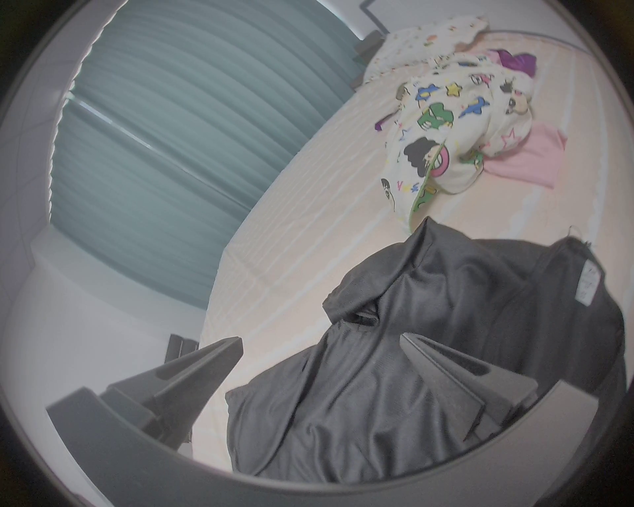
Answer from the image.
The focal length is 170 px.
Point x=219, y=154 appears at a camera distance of 110.5 cm.
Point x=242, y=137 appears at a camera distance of 107.5 cm.
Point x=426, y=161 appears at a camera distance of 14.9 cm.
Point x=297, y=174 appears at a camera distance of 69.8 cm.
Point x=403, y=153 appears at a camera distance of 17.5 cm.
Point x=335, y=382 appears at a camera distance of 16.2 cm.
